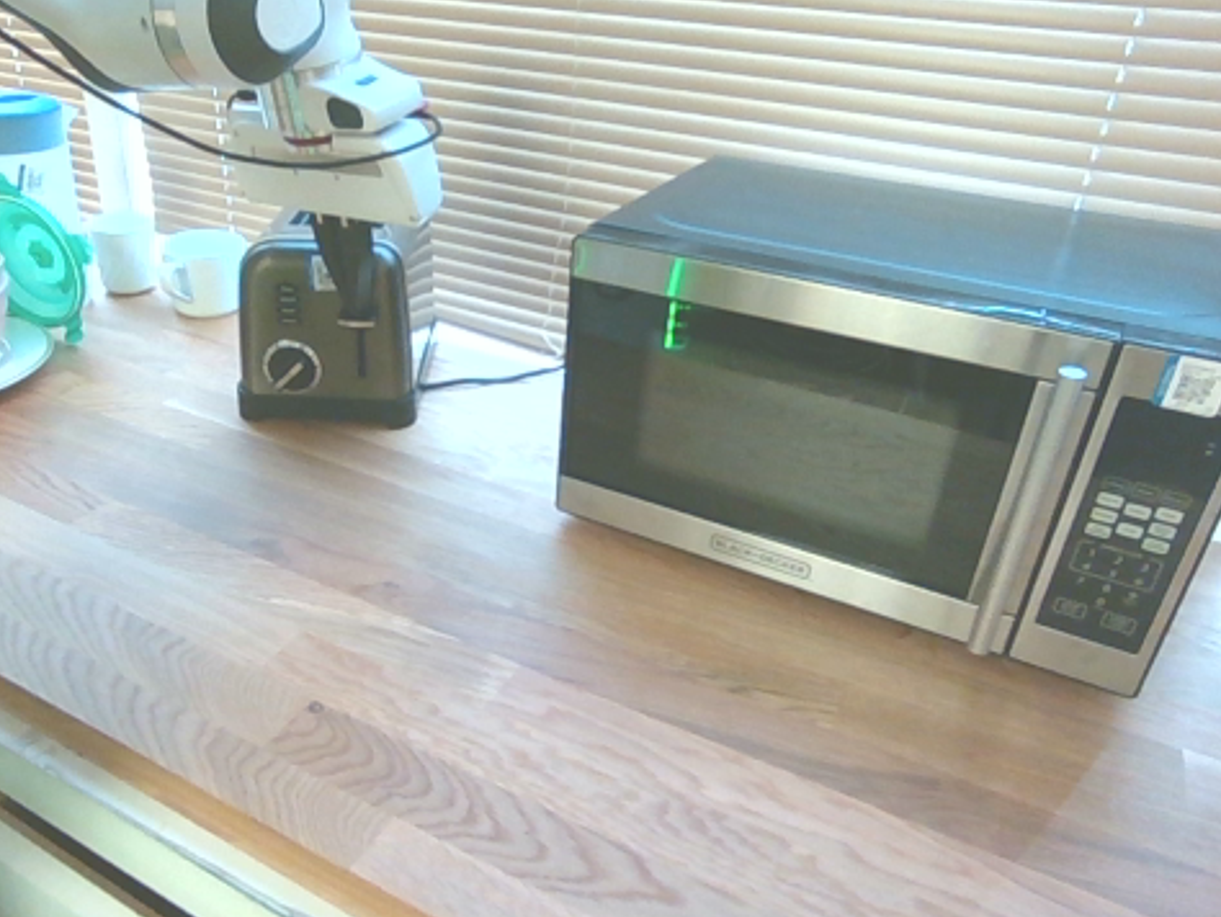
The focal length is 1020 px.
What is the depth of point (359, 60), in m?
0.767
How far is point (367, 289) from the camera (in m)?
0.887
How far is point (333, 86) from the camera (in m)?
0.751
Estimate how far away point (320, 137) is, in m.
0.790
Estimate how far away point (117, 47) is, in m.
0.685
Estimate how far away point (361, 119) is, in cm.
74.3
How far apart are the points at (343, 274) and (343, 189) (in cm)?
8.8
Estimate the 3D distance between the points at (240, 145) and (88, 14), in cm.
18.9
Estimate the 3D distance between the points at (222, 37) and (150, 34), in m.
0.056
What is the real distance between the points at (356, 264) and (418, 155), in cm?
12.9
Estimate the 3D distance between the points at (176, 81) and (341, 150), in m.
0.141
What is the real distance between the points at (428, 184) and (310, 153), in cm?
10.8
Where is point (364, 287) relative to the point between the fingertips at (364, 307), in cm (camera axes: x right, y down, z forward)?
0.3, -1.4, -2.6
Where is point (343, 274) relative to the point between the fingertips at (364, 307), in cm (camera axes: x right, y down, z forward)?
-1.5, -2.5, -2.7
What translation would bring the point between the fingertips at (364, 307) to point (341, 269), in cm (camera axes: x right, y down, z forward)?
-1.7, -2.9, -2.8
